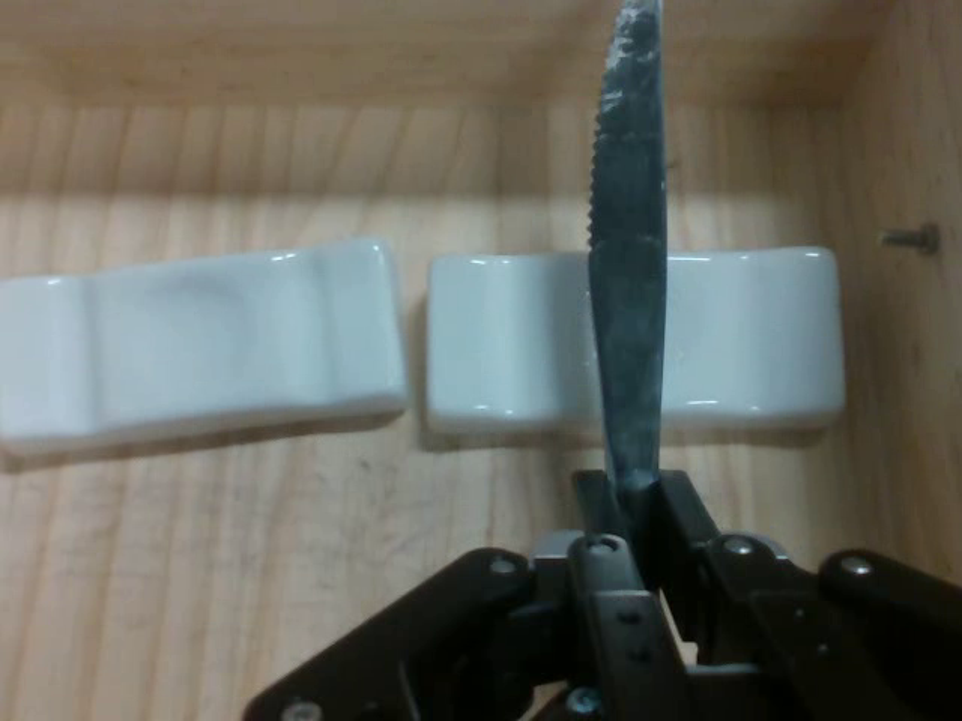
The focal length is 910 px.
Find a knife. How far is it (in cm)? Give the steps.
Position in the image: (630, 271)
Edge pixels: (589, 248), (666, 248)
Size in pixels = 666 - 589 = 77 px
Actual size: about 1.5 cm
Depth = focal length * actual size / size in pixels = 910 * 1.5 / 77 = 17.7 cm
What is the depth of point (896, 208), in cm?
22.9
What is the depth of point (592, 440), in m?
0.24
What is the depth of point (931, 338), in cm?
21.0
